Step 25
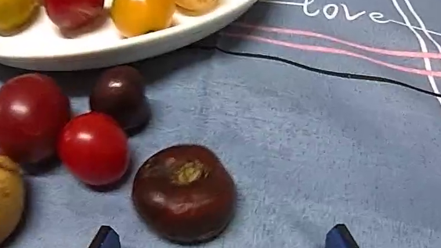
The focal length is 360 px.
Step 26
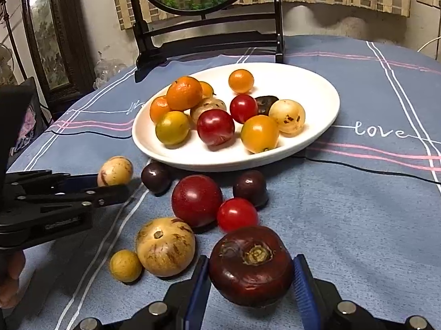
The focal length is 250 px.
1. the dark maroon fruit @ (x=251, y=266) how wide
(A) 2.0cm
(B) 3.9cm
B
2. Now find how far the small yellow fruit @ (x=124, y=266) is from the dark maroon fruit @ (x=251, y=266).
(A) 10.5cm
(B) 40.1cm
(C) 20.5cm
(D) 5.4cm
A
